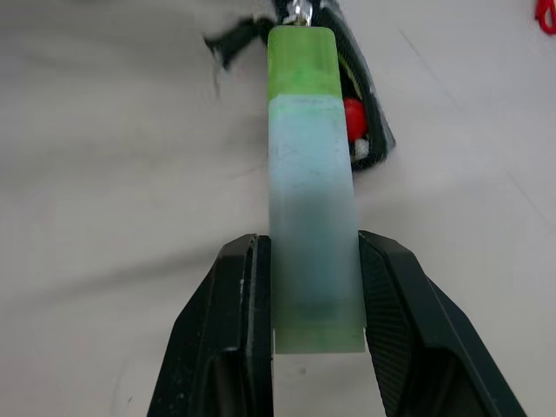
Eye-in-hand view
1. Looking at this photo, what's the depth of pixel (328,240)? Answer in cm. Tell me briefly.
The z-distance from the camera to pixel (328,240) is 9.0 centimeters.
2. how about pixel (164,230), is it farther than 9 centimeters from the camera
Yes
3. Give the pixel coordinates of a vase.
I can't find the vase in this picture.
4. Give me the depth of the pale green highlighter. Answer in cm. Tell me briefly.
The pale green highlighter lies at roughly 9.5 centimeters from the camera.
